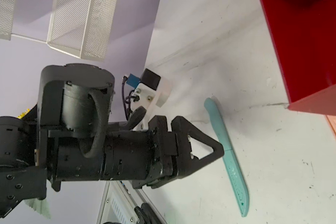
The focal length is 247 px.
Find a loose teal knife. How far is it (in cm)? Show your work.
Location: (232, 161)
Edge pixels: (209, 98), (248, 212)
Size in the image = √((248 − 209)² + (212 − 98)²) = 120 px
Actual size ≈ 16.8 cm
Depth = focal length × actual size / size in the image = 247 × 16.8 / 120 = 34.6 cm
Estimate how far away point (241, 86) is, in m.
0.358
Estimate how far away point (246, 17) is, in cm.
36.4
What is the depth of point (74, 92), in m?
0.220
